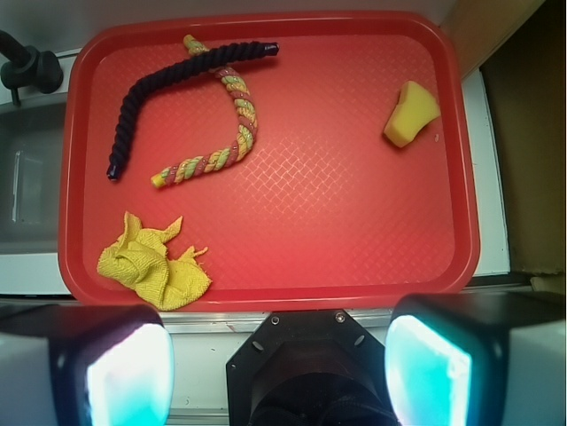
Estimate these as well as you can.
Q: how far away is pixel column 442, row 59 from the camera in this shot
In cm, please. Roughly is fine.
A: Somewhere near 33cm.
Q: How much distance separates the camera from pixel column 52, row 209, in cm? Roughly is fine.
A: It's 34cm away.
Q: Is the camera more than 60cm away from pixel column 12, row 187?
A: no
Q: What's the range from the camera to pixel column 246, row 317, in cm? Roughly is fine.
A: Around 31cm.
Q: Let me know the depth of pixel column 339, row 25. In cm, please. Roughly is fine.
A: Close to 33cm.
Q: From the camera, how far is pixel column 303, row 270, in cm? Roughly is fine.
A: Maybe 31cm.
